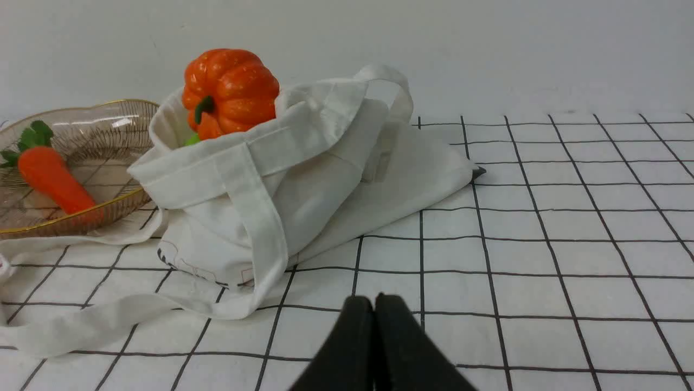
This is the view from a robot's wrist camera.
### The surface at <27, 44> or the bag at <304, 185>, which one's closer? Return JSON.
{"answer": "bag at <304, 185>"}

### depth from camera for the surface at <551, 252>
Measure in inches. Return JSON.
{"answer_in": 14.6}

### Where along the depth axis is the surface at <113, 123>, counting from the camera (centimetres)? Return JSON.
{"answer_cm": 55.3}

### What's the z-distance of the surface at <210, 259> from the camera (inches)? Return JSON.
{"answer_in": 13.5}

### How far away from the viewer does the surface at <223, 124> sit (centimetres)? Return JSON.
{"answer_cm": 37.0}

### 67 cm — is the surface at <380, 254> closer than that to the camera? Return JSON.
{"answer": true}

